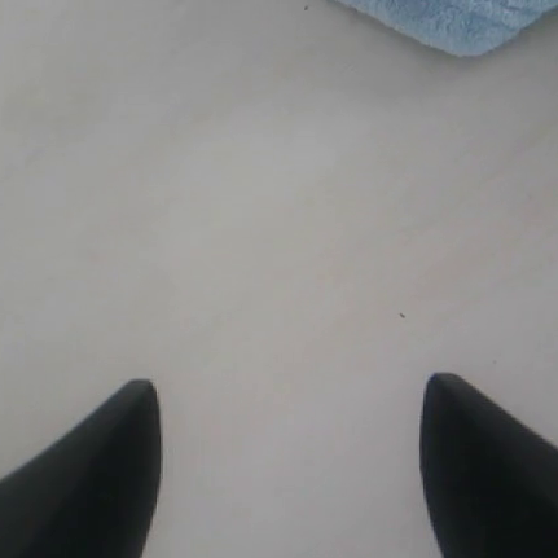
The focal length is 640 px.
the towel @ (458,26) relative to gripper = Right: 6.3cm, up: 7.7cm, forward: 16.4cm
